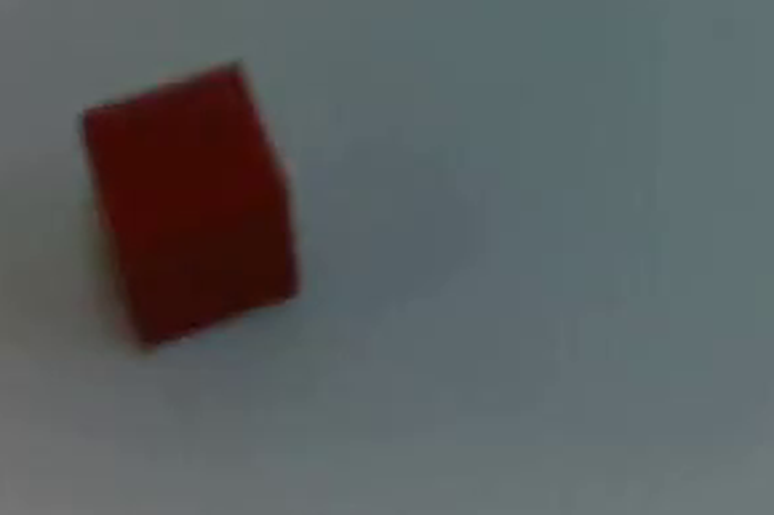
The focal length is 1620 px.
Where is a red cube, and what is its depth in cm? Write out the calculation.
Position in the image: (193, 196)
Opposite edges: (156, 89), (228, 315)
Size in pixels = √((228 − 156)² + (315 − 89)²) = 237 px
True size ≈ 7.0 cm
Distance = focal length × true size / size in pixels = 1620 × 7.0 / 237 = 47.8 cm
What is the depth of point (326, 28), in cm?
56.7
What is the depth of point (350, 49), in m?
0.560
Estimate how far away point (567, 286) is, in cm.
49.0
